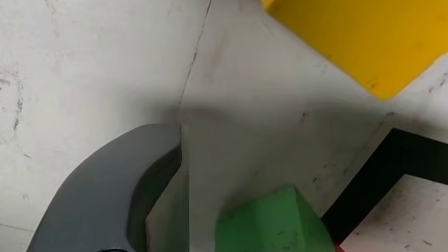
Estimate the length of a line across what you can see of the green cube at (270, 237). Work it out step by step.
True size ≈ 5.1 cm
Edge pixels: (215, 232), (332, 243)
Apparent size = √((332 − 215)² + (243 − 232)²) = 118 px
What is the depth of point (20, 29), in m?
0.13
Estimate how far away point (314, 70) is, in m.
0.14
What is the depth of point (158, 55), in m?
0.14
